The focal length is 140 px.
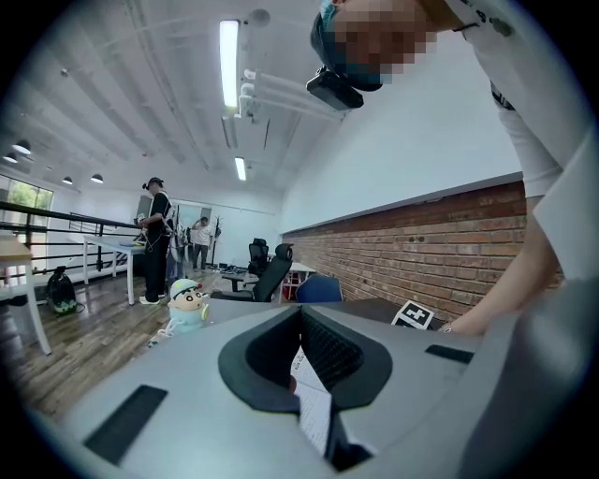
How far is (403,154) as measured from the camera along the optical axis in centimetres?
75.5

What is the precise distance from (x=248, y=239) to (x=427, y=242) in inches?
186.69

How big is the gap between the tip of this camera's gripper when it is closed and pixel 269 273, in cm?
141.5

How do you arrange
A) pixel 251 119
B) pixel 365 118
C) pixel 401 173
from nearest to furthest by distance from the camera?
pixel 401 173 → pixel 365 118 → pixel 251 119

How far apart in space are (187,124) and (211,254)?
3788 millimetres

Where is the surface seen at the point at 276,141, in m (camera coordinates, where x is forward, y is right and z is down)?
(2.715, -0.481, -2.104)

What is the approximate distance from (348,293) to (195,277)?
139.80 inches

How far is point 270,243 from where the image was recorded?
4921 millimetres

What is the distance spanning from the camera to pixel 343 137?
153.9 cm

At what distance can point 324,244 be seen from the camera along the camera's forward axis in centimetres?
196.9

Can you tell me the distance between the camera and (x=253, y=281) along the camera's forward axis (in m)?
3.187

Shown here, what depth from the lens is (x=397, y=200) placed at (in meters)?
0.812

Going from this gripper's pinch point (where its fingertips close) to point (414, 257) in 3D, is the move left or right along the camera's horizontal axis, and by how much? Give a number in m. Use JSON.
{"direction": "right", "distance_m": 0.737}

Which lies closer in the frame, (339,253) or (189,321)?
(189,321)

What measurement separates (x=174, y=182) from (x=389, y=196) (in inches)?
241.15

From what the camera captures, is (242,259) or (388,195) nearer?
(388,195)

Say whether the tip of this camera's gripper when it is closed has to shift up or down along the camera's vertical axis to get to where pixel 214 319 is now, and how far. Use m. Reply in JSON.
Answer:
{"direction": "down", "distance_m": 0.251}

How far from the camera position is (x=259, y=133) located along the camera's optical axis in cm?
200.8

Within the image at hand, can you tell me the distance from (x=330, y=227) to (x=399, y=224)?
1010 millimetres

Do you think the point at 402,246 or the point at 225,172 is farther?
the point at 225,172

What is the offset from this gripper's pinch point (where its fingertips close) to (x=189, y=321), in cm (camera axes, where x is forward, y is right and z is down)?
(8.8, -20.7, 9.9)

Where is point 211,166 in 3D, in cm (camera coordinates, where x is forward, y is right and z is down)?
(416.7, -305.3, -248.4)

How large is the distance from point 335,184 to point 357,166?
1.340 feet

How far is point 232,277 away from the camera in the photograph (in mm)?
1499

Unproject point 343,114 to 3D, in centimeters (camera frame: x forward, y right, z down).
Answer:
(146.5, 58.4, -163.0)

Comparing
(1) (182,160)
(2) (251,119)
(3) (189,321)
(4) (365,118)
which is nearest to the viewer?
(3) (189,321)

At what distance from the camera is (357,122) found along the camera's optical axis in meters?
1.265
